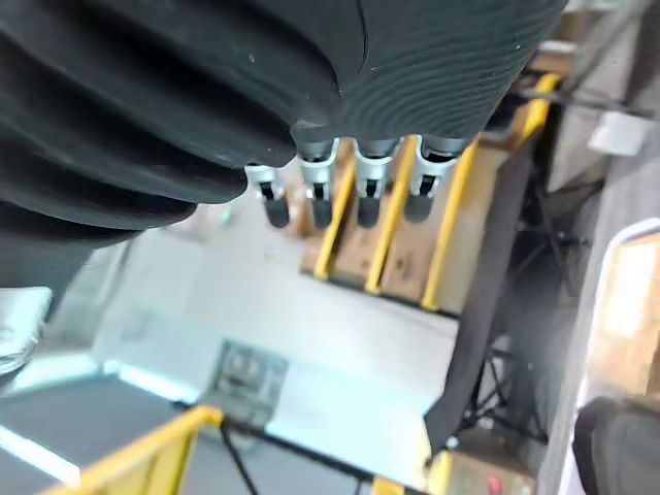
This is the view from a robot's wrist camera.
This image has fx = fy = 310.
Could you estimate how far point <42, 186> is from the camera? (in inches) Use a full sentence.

The z-distance from the camera to point <42, 186> is 2.4 inches.

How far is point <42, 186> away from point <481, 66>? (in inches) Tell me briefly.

Straight-line distance, point <42, 186> to point <481, 66>: 3.6 inches.

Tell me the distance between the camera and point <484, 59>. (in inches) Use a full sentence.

Measured from the camera, point <484, 59> is 2.4 inches away.

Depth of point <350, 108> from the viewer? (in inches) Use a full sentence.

Relative to the camera, point <350, 108> sits at a depth of 3.1 inches.

